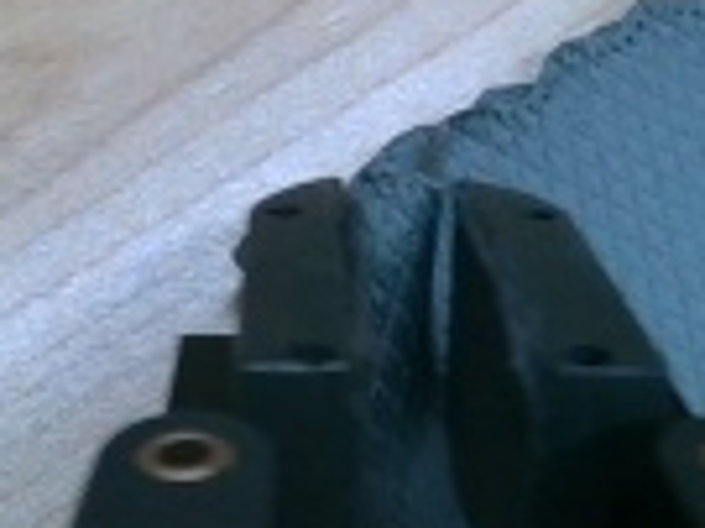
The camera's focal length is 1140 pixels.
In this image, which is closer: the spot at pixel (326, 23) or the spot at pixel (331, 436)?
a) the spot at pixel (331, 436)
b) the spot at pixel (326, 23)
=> a
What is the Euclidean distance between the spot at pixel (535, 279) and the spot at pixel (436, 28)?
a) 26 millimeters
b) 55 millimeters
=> b
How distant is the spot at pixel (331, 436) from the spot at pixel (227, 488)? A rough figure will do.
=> 10 millimeters
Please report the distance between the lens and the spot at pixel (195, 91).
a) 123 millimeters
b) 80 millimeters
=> a
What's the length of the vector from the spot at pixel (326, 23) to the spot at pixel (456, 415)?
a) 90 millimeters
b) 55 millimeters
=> b
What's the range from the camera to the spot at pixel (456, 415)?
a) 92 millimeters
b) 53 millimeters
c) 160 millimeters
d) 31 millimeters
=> a
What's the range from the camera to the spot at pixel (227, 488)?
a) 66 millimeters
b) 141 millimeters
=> a
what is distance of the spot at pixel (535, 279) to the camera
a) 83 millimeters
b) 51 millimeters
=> a
